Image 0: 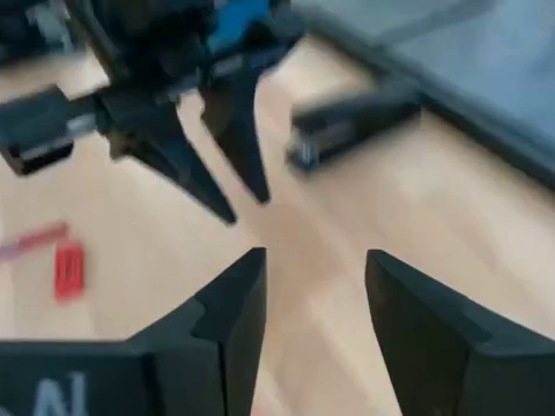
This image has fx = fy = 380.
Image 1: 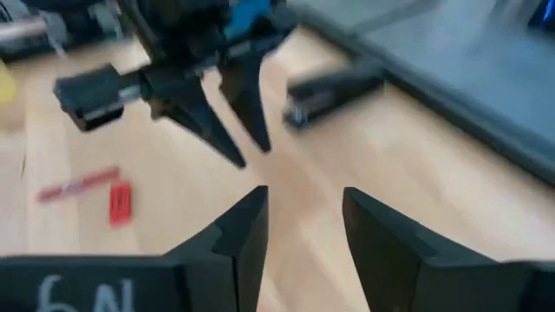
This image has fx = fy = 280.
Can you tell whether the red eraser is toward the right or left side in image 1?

Left.

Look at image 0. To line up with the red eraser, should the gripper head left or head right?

Left.

